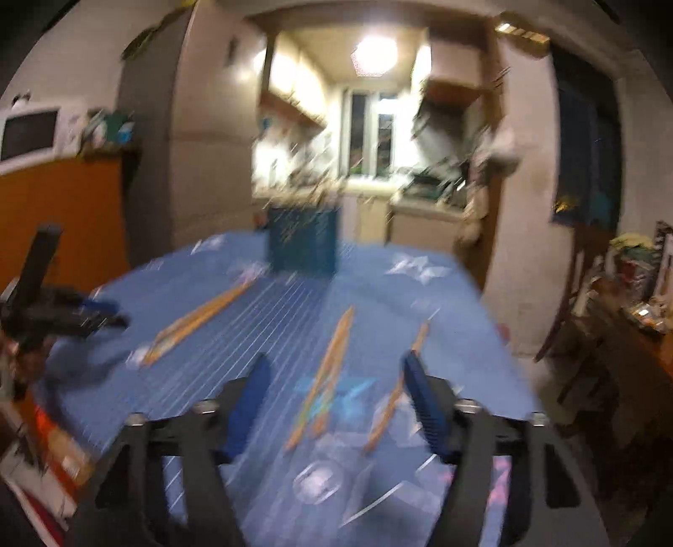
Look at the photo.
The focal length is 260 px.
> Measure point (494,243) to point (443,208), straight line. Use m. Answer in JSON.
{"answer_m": 0.49}
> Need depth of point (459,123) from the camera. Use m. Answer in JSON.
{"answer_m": 1.70}
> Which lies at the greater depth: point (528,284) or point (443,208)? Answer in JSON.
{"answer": "point (443,208)"}
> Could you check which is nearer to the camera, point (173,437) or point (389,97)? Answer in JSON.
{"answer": "point (173,437)"}
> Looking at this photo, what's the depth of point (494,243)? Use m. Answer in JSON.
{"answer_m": 1.19}
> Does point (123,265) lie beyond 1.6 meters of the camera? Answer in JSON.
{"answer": false}
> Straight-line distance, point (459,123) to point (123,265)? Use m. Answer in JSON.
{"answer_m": 2.50}
